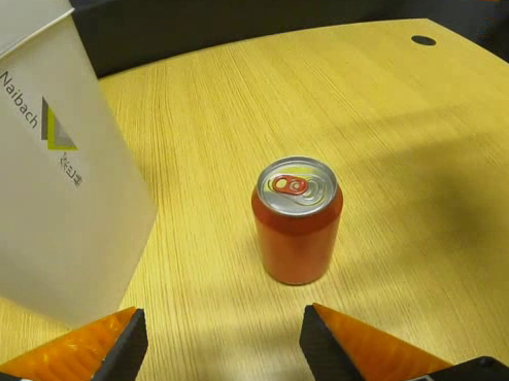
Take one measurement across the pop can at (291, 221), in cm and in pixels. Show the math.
Actual span ≈ 5.2 cm
Opposite edges: (256, 221), (339, 221)
Span in the image = 339 − 256 = 83 px
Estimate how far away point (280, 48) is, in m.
0.561
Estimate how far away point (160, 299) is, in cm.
27.0
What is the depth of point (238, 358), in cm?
22.1
